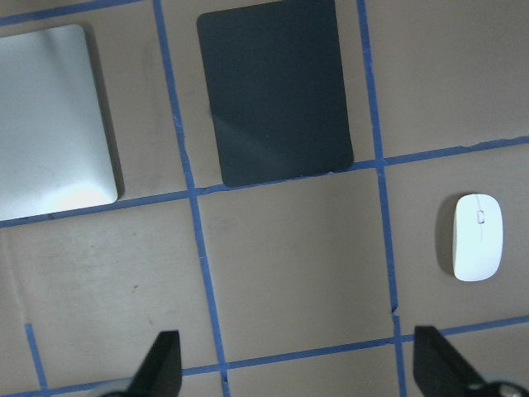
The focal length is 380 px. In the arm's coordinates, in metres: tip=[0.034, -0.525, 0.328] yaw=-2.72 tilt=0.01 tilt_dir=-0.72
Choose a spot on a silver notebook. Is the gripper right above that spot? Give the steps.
Silver notebook: at (55, 165)
Where the gripper would land: (278, 223)
Offset right in the image ≈ -0.274 m
Offset up in the image ≈ 0.077 m
Image right, in the arm's axes = (cos(yaw), sin(yaw)) = (cos(-2.72), sin(-2.72)) = (-0.912, -0.409)
Image up, in the arm's axes = (-sin(yaw), cos(yaw)) = (0.409, -0.912)
Move = offset right × image right + offset up × image up = -0.274 × (-0.912, -0.409) + 0.077 × (0.409, -0.912) = (0.281, 0.042) m
Goal = tip + move = (0.034, -0.525) + (0.281, 0.042) = (0.315, -0.483) m
Distance to move = √(0.281² + 0.042²) = 0.284 m
Lined up (within 0.02 m)? 0.284 ≥ 0.02, so no
